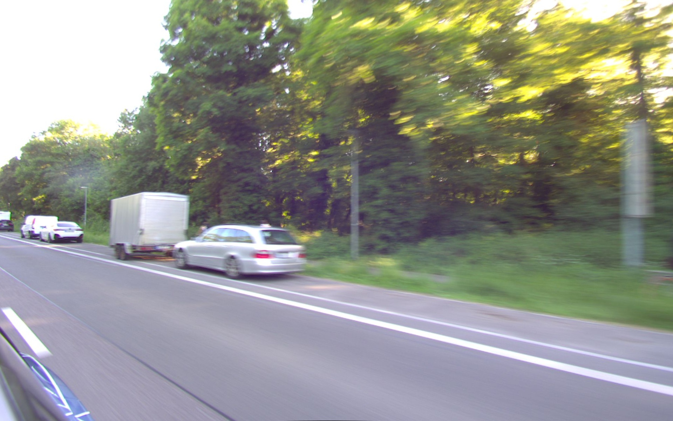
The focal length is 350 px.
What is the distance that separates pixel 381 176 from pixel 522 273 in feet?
21.0

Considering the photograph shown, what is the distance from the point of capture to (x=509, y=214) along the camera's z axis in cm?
1765

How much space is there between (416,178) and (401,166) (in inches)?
52.8

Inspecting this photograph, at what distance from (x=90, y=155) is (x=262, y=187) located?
38.4m

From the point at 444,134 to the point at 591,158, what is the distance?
11059 millimetres

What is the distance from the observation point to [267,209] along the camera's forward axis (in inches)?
955

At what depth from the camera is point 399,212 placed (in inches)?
573

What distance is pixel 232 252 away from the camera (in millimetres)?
9308

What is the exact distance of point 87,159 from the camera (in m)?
48.2

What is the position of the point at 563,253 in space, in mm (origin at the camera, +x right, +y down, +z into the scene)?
(6987, 1284, 10546)

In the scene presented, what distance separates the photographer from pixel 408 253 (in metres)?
13.8

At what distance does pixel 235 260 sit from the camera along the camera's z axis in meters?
9.11

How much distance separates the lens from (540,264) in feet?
34.2

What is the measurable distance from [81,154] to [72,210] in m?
7.84

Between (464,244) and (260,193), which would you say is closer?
(464,244)

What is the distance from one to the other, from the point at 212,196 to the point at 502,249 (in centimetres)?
2571

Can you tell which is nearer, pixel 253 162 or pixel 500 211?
pixel 500 211

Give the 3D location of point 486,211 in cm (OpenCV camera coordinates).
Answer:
(726, 12, 1637)

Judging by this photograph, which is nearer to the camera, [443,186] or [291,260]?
[291,260]

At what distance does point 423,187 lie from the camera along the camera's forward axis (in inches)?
613

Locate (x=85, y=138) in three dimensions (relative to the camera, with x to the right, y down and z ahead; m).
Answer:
(-35.88, -10.01, 51.01)

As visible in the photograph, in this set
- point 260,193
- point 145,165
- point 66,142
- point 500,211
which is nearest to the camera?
point 500,211

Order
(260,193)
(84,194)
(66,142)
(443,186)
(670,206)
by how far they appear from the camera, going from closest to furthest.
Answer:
(670,206)
(443,186)
(260,193)
(84,194)
(66,142)
